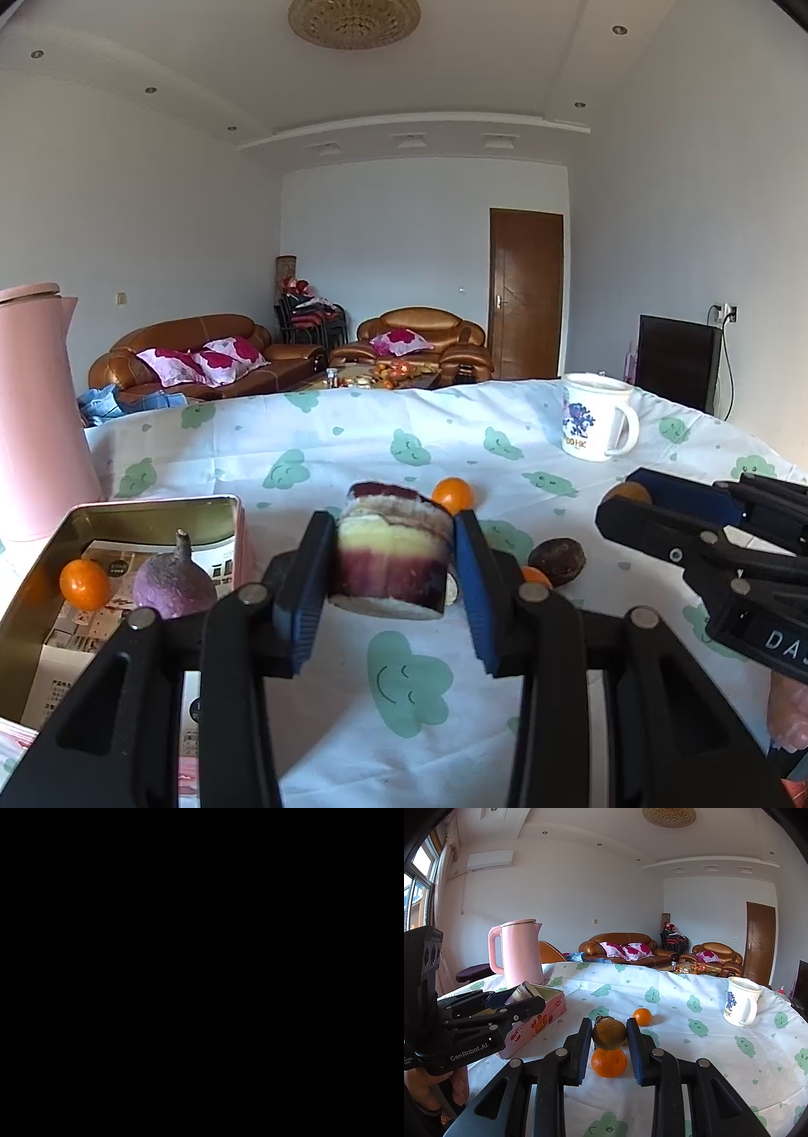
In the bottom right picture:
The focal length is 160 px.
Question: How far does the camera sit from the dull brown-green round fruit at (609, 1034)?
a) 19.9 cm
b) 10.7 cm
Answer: b

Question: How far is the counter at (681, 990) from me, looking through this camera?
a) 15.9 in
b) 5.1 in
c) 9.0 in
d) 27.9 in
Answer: a

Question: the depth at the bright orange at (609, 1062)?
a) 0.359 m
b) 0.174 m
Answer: b

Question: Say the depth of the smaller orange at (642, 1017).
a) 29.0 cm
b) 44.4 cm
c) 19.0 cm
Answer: a

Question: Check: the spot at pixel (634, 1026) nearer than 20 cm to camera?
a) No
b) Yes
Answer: b

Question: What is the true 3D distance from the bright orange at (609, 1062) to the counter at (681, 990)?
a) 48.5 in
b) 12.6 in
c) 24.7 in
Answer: b

